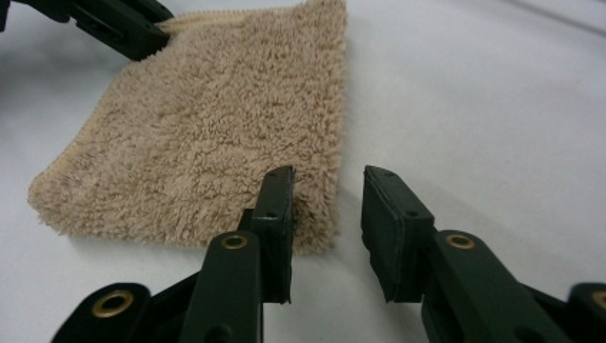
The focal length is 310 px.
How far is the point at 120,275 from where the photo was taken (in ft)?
0.38

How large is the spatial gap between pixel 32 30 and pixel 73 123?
121 millimetres

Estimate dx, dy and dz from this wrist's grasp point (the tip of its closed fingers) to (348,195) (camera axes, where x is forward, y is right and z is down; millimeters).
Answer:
(2, 8, 0)

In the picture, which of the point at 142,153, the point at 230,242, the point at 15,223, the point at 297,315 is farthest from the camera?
the point at 15,223

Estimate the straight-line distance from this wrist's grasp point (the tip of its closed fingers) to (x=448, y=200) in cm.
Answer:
4.7

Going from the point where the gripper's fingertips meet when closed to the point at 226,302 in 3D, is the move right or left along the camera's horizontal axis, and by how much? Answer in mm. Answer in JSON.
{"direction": "left", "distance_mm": 22}

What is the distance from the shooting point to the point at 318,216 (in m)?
0.10

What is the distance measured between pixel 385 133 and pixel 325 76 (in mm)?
36

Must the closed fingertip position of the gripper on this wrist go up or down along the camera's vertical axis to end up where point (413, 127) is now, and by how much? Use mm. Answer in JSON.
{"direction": "up", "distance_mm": 28}

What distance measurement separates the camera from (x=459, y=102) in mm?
137

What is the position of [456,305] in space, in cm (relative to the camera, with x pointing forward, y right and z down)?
(5.8, 2.9, 2.5)

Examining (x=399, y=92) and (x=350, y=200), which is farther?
(x=399, y=92)

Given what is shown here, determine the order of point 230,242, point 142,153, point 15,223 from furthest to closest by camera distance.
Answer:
point 15,223
point 142,153
point 230,242

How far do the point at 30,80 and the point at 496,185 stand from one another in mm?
276

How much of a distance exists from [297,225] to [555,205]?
0.304ft

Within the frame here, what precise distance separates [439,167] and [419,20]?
0.294 feet

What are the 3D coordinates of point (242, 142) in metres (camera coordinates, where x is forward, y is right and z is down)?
(0.122, -0.023, -0.012)

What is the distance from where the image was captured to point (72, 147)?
0.14 metres

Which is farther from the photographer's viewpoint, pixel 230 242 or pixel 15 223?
pixel 15 223

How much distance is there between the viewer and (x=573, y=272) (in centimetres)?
10.0

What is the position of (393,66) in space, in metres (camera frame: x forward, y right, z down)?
(0.153, 0.046, -0.053)

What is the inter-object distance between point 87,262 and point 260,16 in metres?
0.14

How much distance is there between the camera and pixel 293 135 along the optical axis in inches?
4.65

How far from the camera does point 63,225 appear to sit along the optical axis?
0.12 meters

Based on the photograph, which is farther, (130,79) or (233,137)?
(130,79)

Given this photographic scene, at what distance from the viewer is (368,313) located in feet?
0.34

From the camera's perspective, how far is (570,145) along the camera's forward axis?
0.391ft
